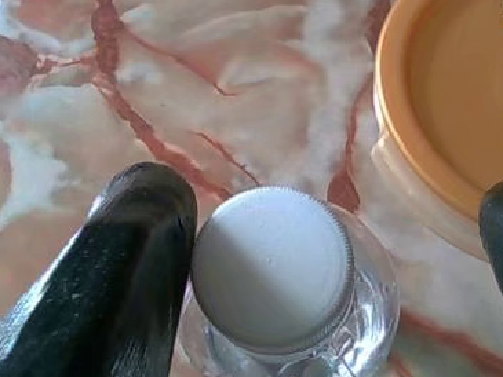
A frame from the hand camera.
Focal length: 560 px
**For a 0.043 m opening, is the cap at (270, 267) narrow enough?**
Yes.

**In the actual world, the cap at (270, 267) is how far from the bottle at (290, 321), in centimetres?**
About 0.9 cm.

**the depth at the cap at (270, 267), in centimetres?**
About 9.3 cm.

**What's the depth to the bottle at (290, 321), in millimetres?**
About 89 mm.

